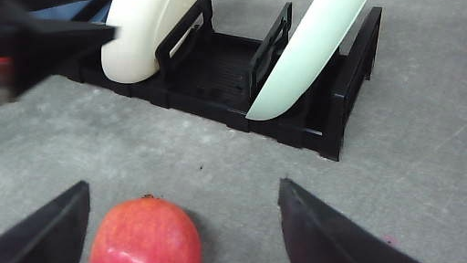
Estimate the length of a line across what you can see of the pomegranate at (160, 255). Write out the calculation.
Real size ≈ 7.4 cm
Endpoints: (90, 255), (202, 255)
Apparent size = 202 − 90 = 112 px
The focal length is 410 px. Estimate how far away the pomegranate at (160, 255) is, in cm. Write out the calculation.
Depth = focal length × real size ÷ apparent size = 410 × 7.4 ÷ 112 = 27.1 cm
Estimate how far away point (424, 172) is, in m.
0.331
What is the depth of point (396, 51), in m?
0.430
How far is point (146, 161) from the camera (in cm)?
39.4
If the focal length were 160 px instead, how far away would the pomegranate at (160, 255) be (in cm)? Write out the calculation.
Depth = focal length × real size ÷ apparent size = 160 × 7.4 ÷ 112 = 10.6 cm
